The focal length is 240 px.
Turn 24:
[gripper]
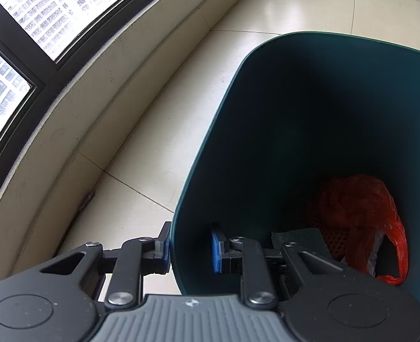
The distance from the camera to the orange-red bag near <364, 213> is 28.0 cm.
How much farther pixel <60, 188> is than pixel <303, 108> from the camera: 27.2 cm.
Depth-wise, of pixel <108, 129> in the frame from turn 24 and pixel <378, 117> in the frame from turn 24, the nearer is pixel <378, 117> in the frame from turn 24.
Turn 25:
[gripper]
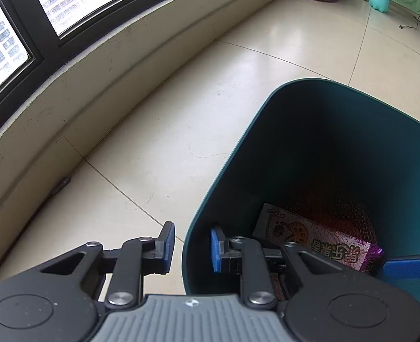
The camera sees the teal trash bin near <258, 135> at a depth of 18.2 cm.
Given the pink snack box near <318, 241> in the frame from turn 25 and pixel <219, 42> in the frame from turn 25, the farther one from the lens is pixel <219, 42> in the frame from turn 25.
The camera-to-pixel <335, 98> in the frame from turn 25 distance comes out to 18.6 cm.
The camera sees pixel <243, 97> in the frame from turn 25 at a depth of 58.7 cm.
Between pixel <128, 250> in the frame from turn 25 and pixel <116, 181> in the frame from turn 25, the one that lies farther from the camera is pixel <116, 181> in the frame from turn 25.
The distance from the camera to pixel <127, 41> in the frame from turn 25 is 49.5 cm.
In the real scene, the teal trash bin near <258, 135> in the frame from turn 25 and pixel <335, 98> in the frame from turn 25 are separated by 8.4 cm, point to point.
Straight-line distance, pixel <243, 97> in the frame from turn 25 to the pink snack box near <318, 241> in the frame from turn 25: 42.5 cm.
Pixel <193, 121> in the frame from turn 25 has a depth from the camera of 55.9 cm.
